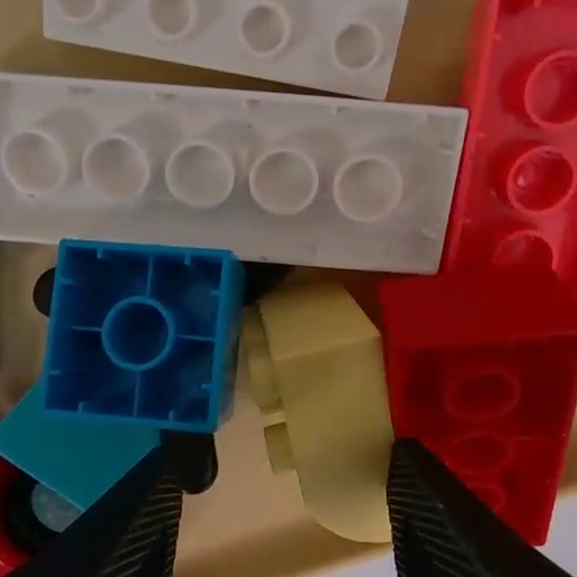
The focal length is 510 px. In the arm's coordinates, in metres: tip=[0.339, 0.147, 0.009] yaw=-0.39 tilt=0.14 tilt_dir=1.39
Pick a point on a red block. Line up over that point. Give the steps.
Red block: pixel (493, 400)
Going straight down, the gripper lands at: (285, 470)
Gap right in the image ≈ 0.037 m
Gap up in the image ≈ 0.016 m
Image right, in the arm's axes = (cos(yaw), sin(yaw)) = (cos(-0.39), sin(-0.39)) = (0.925, -0.380)
Image up, in the arm's axes = (-sin(yaw), cos(yaw)) = (0.380, 0.925)
Move = gap right · image right + gap up · image up = 0.037 · (0.925, -0.380) + 0.016 · (0.380, 0.925) = (0.040, 0.001) m
Target = tip + move = (0.339, 0.147) + (0.040, 0.001) = (0.379, 0.148) m
Length of the move = √(0.040² + 0.001²) = 0.040 m
Lined up already (within 0.02 m)? 0.040 ≥ 0.02, so no
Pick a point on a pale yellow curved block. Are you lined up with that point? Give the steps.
Pale yellow curved block: pixel (337, 413)
Going straight down, the gripper lands at: (285, 470)
Gap right in the image ≈ 0.010 m
Gap up in the image ≈ 0.014 m
Image right, in the arm's axes = (cos(yaw), sin(yaw)) = (cos(-0.39), sin(-0.39)) = (0.925, -0.380)
Image up, in the arm's axes = (-sin(yaw), cos(yaw)) = (0.380, 0.925)
Move = gap right · image right + gap up · image up = 0.010 · (0.925, -0.380) + 0.014 · (0.380, 0.925) = (0.015, 0.009) m
Target = tip + move = (0.339, 0.147) + (0.015, 0.009) = (0.354, 0.156) m
Length of the move = √(0.015² + 0.009²) = 0.017 m
Lined up (within 0.02 m)? 0.017 < 0.02, so yes
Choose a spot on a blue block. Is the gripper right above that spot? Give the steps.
Blue block: pixel (139, 335)
Going straight down, the gripper lands at: (285, 470)
Gap right in the image ≈ -0.026 m
Gap up in the image ≈ 0.026 m
Image right, in the arm's axes = (cos(yaw), sin(yaw)) = (cos(-0.39), sin(-0.39)) = (0.925, -0.380)
Image up, in the arm's axes = (-sin(yaw), cos(yaw)) = (0.380, 0.925)
Move = gap right · image right + gap up · image up = -0.026 · (0.925, -0.380) + 0.026 · (0.380, 0.925) = (-0.014, 0.034) m
Target = tip + move = (0.339, 0.147) + (-0.014, 0.034) = (0.325, 0.181) m
Length of the move = √((-0.014)² + 0.034²) = 0.037 m
Lined up (within 0.02 m)? 0.037 ≥ 0.02, so no
